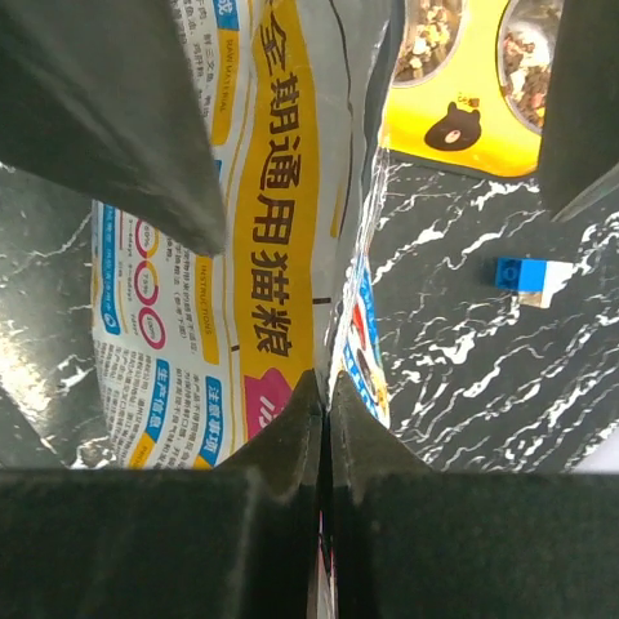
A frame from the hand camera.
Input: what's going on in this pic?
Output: A dark gripper is pinching the edge of a cat food bag over a black marbled surface, with a yellow double bowl of dry food and a small block nearby.
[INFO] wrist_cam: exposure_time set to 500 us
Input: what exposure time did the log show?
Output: 500 us
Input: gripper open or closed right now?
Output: The gripper looks closed, with its tips together on the edge of the bag.
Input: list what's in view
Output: gripper, cat food bag, yellow double bowl with dry food, small blue and white block, black marbled surface
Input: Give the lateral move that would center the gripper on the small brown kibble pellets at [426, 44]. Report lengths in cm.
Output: I'd say 7cm right.
